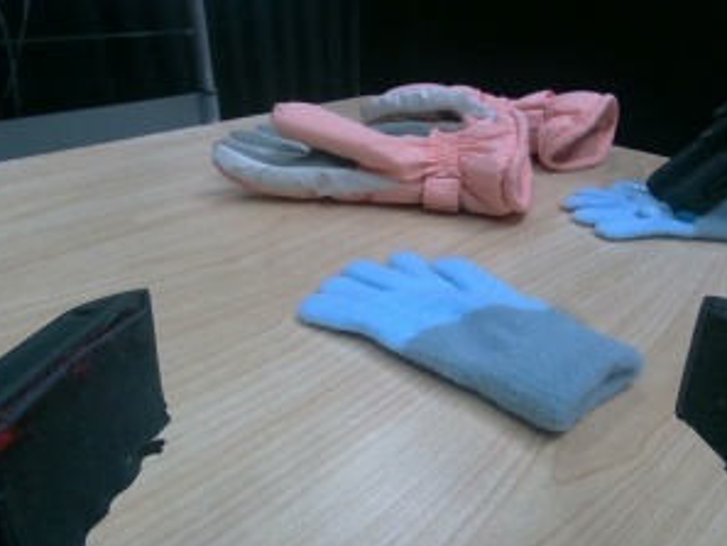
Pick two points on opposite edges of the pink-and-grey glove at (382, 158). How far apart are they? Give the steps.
Physical size ~ 19.8 cm
Endpoints: (214, 154), (529, 162)
Apparent size = sqrt((529 - 214)**2 + (162 - 154)**2) = 315 px
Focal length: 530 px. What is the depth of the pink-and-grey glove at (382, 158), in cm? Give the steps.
Depth = focal length * physical size / apparent size = 530 * 19.8 / 315 = 33.3 cm
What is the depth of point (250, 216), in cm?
33.5
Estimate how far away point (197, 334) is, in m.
0.227
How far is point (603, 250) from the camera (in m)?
0.298
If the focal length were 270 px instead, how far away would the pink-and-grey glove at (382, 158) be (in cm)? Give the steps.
Depth = focal length * physical size / apparent size = 270 * 19.8 / 315 = 17.0 cm
